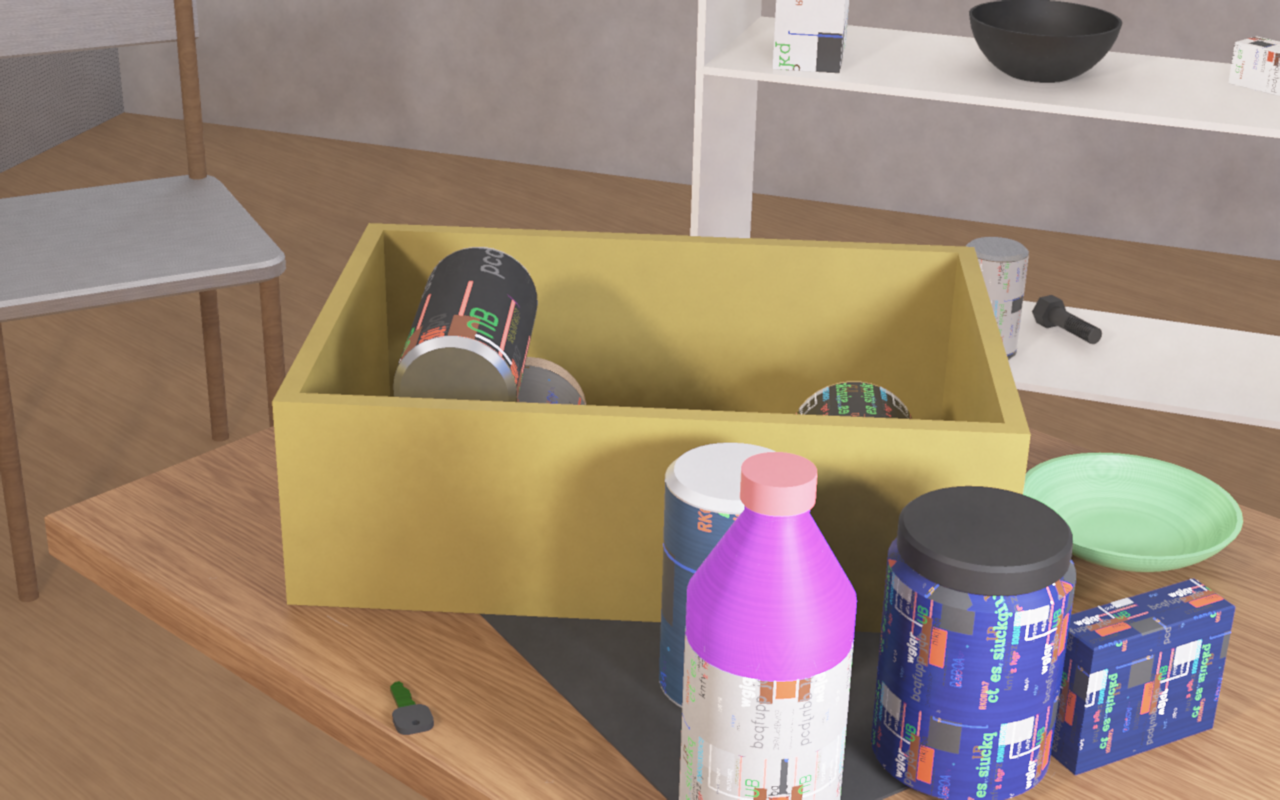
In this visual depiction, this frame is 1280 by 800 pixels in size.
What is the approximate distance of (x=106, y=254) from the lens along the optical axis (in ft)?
8.527

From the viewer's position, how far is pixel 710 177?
1994mm

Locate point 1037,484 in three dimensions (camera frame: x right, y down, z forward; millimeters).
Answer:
(234, 50, 1087)

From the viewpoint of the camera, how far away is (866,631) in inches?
38.31

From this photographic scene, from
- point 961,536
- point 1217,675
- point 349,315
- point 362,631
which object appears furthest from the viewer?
point 349,315

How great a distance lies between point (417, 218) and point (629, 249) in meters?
2.980

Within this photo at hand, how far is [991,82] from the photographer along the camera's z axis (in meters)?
1.870

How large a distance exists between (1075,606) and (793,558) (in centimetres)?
33.2

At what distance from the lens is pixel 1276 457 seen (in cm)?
312.2

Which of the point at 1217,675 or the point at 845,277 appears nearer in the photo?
the point at 1217,675

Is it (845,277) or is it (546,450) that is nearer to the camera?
(546,450)

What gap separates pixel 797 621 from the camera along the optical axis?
0.725 metres

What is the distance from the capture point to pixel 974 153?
4075mm

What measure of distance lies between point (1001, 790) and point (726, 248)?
16.88 inches

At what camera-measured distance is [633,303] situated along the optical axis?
1.169m

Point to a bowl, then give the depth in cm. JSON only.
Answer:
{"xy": [1136, 510], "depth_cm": 109.4}

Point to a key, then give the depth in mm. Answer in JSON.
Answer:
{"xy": [409, 712], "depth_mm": 897}

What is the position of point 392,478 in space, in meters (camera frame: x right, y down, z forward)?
(-0.127, 0.040, 0.949)

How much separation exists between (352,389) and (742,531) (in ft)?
1.344
